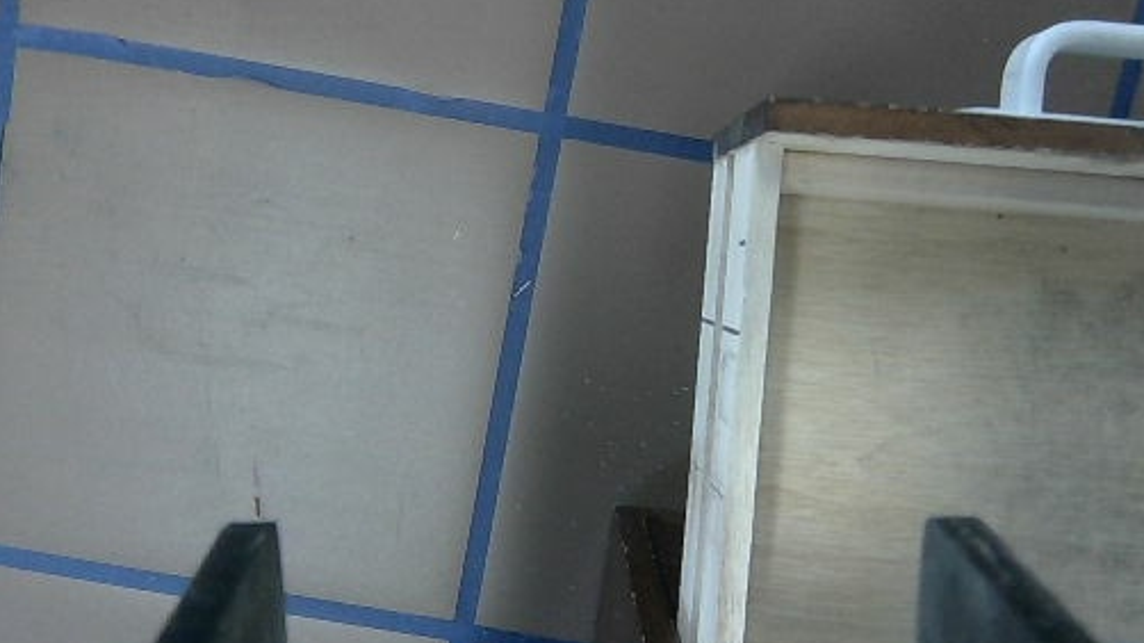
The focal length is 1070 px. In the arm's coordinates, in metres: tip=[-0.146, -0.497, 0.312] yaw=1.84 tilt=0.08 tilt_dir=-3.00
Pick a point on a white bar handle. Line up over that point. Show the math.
White bar handle: at (1076, 37)
Going straight down, the gripper lands at: (560, 269)
Offset right in the picture ~ 0.175 m
Offset up in the picture ~ 0.088 m
Picture right, in the arm's axes = (cos(yaw), sin(yaw)) = (cos(1.84), sin(1.84)) = (-0.266, 0.964)
Picture up, in the arm's axes = (-sin(yaw), cos(yaw)) = (-0.964, -0.266)
Move = offset right * picture right + offset up * picture up = 0.175 * (-0.266, 0.964) + 0.088 * (-0.964, -0.266) = (-0.131, 0.145) m
Goal = tip + move = (-0.146, -0.497) + (-0.131, 0.145) = (-0.277, -0.352) m
Distance to move = sqrt((-0.131)**2 + 0.145**2) = 0.195 m
Already lined up (within 0.02 m)? 0.195 >= 0.02, so no
